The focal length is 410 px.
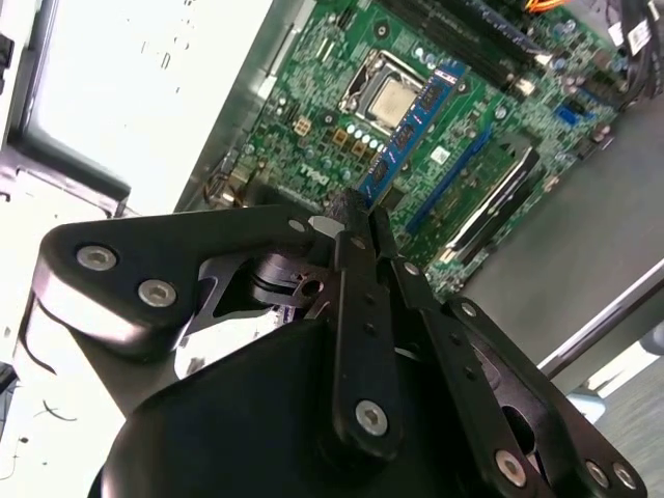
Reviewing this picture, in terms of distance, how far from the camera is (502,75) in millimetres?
306

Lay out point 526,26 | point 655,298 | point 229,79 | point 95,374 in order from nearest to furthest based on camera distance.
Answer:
point 95,374, point 229,79, point 655,298, point 526,26

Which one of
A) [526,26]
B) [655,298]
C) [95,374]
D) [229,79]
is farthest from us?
[526,26]

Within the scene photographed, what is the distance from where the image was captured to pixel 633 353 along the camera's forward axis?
1.509 feet

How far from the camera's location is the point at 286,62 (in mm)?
310

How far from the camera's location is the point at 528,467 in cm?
7.1

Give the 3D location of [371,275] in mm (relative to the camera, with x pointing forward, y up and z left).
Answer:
(114, -8, -11)

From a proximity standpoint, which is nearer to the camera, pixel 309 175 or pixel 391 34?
pixel 391 34

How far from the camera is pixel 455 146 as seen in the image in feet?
1.112

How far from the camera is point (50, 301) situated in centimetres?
7.2

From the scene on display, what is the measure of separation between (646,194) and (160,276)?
1.026 feet

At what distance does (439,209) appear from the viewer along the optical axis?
1.099 feet

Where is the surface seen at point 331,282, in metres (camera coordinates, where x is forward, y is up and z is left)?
(0.105, -0.009, 0.000)

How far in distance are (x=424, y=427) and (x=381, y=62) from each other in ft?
0.943

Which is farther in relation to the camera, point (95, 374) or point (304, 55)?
point (304, 55)

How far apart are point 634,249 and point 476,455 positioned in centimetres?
25.3

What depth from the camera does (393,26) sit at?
0.297 m

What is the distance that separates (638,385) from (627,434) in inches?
12.92

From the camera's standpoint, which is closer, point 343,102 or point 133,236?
point 133,236

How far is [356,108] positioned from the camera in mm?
322

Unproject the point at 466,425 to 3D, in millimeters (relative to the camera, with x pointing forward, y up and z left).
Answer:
(73, -32, -24)

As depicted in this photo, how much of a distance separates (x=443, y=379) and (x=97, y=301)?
6.6 centimetres

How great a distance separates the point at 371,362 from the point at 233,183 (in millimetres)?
270
